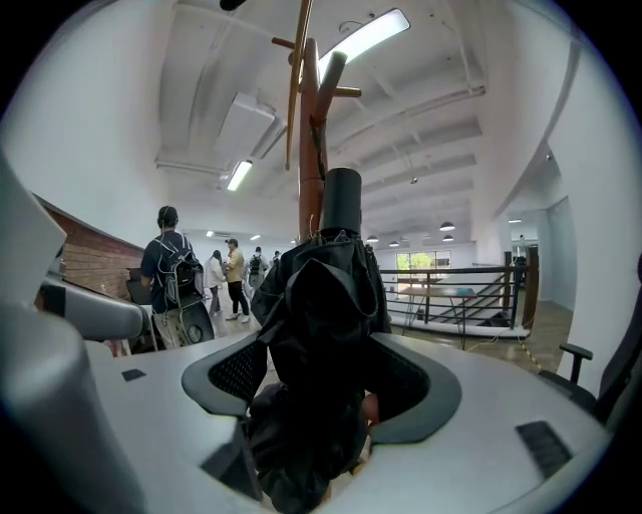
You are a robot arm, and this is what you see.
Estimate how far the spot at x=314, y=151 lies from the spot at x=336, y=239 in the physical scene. roughly 10.4 cm
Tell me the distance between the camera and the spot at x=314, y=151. 13.9 cm, roughly.
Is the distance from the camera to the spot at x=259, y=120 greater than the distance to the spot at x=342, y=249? yes
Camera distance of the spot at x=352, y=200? Somewhere near 11.2 cm.
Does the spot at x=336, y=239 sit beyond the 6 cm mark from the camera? yes
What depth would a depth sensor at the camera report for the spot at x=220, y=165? 223.5 cm.
